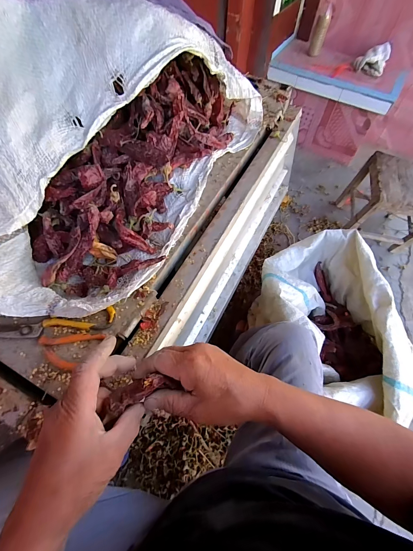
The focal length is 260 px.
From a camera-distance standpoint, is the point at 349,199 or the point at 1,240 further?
the point at 349,199

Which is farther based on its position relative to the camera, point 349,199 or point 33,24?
point 349,199

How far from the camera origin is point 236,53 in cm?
122.1

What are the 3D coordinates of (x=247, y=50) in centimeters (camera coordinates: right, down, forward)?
(19.4, -107.9, 125.7)

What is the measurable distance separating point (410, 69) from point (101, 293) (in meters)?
1.698

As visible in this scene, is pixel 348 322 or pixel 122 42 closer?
pixel 122 42

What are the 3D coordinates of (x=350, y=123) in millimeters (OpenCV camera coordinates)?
(722, -759, 1314)

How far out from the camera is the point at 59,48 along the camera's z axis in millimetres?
391

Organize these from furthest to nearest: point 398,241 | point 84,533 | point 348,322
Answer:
point 398,241 → point 348,322 → point 84,533

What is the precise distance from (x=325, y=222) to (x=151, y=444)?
1189 mm

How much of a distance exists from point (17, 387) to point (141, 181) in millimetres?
375

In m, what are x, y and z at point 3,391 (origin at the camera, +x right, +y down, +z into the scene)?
(-0.278, 0.159, 0.359)

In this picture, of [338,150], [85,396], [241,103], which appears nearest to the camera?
[85,396]

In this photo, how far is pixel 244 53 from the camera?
1260 mm

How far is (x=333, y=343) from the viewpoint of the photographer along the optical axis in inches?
33.82

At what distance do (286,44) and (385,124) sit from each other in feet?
2.250

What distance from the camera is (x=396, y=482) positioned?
248 millimetres

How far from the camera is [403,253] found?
1.200 meters

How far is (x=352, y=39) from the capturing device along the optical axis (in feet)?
4.228

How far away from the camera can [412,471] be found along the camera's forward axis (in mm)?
248

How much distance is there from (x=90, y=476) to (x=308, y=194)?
5.027 feet

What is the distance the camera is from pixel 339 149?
1448mm

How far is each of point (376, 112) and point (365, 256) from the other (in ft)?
2.827
